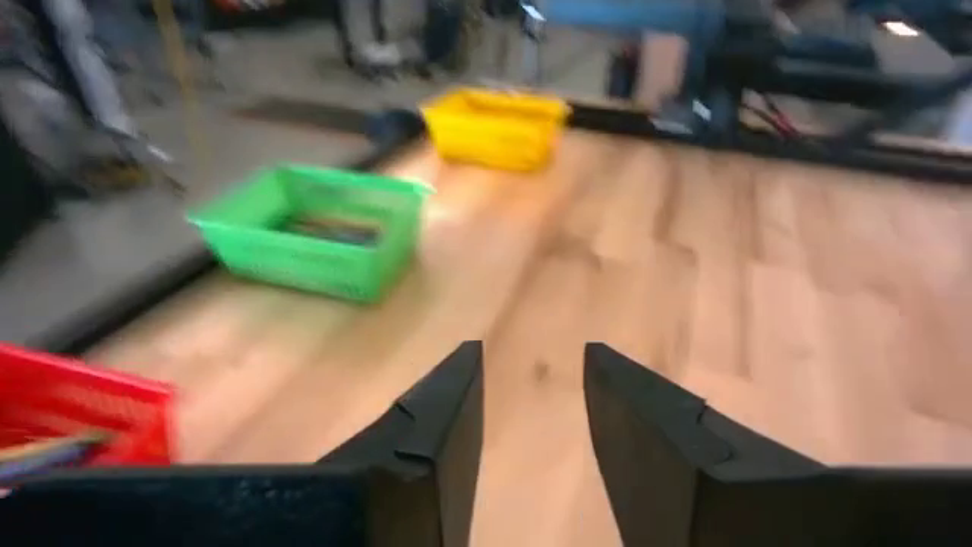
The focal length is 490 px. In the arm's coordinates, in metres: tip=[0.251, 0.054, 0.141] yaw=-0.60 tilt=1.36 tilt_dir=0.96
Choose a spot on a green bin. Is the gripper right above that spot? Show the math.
Green bin: pixel (345, 271)
Where the gripper would land: below the image
Error right in the image ~ -0.112 m
Error up in the image ~ 0.218 m
Image right, in the arm's axes = (cos(yaw), sin(yaw)) = (cos(-0.60), sin(-0.60)) = (0.825, -0.565)
Image up, in the arm's axes = (-sin(yaw), cos(yaw)) = (0.565, 0.825)
Move = error right * image right + error up * image up = -0.112 * (0.825, -0.565) + 0.218 * (0.565, 0.825) = (0.031, 0.243) m
Goal = tip + move = (0.251, 0.054) + (0.031, 0.243) = (0.282, 0.297) m
Distance to move = sqrt(0.031**2 + 0.243**2) = 0.245 m
Lined up (within 0.02 m)? 0.245 >= 0.02, so no
